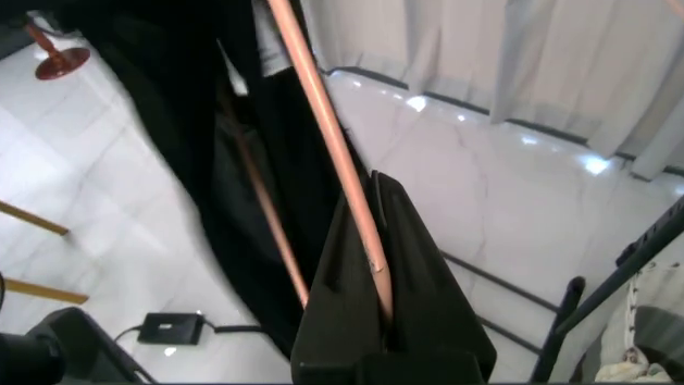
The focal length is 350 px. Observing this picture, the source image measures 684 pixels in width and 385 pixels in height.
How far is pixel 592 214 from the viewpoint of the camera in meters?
1.21

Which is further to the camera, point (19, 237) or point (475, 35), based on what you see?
point (19, 237)

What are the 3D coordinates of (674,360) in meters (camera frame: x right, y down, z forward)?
(0.754, 0.381, 0.792)

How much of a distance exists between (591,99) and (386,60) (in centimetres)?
88.6

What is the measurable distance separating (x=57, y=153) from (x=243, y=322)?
1.62 meters

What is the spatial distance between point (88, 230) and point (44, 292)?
40.5 centimetres

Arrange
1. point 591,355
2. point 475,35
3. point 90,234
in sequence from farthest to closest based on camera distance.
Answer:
1. point 90,234
2. point 475,35
3. point 591,355

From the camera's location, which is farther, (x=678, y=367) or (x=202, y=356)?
(x=202, y=356)

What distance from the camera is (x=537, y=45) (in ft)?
4.10

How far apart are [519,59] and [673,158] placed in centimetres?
60.2

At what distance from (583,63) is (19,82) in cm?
350.2

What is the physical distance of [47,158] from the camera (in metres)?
1.92

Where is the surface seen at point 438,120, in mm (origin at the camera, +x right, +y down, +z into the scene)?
(435, -328, 1602)

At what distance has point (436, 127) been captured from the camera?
5.174ft

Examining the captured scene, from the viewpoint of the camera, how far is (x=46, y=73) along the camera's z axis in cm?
249.3

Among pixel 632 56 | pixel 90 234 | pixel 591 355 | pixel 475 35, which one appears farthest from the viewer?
pixel 90 234

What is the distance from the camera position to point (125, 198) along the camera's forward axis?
1627 millimetres

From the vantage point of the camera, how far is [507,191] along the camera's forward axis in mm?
1322

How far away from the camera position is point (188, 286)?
128.8 centimetres

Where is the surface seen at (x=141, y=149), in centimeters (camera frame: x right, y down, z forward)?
(-105.6, -22.6, 182.8)

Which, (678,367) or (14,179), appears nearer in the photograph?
(678,367)

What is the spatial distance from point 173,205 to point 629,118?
178.6cm

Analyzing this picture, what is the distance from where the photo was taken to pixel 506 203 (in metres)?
1.29
